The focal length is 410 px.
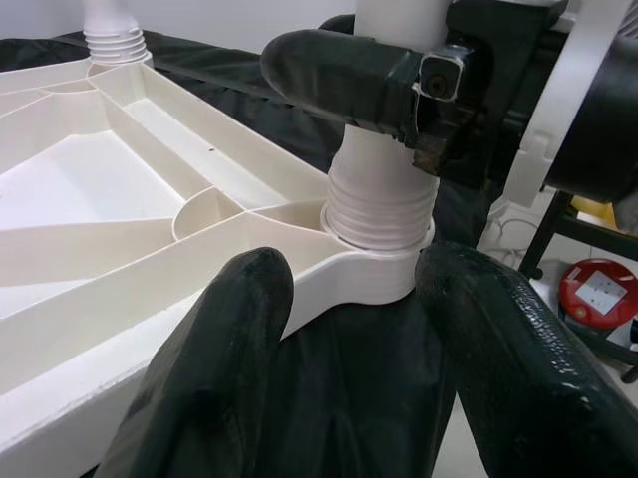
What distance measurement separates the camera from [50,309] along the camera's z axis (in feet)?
0.463

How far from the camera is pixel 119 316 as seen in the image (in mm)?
158

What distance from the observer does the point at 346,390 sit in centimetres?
16.1

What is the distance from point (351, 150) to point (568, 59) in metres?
0.081

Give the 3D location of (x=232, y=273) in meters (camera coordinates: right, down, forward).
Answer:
(-0.018, 0.007, 0.080)

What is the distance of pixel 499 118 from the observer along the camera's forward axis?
107mm

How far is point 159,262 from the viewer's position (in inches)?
6.38

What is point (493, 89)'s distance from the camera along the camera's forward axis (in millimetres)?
106

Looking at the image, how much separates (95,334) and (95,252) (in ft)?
0.150

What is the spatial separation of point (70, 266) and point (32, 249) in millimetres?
17

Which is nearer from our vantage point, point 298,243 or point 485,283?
point 485,283

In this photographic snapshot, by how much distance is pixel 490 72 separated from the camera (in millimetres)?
105

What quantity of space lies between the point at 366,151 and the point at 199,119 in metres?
0.193

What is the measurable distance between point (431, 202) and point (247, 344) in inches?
5.15

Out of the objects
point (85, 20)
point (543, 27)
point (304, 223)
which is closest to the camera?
point (543, 27)

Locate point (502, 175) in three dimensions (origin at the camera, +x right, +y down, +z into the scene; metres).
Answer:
(0.051, -0.018, 0.116)

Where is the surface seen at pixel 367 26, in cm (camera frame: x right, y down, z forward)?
(1.4, -6.6, 12.7)

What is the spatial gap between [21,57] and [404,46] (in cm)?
44.7

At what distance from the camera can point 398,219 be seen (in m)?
0.171

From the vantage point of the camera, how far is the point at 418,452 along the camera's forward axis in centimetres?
15.5

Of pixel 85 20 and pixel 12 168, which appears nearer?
pixel 12 168

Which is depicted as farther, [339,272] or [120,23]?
[120,23]

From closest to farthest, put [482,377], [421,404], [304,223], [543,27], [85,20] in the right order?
[482,377] → [543,27] → [421,404] → [304,223] → [85,20]
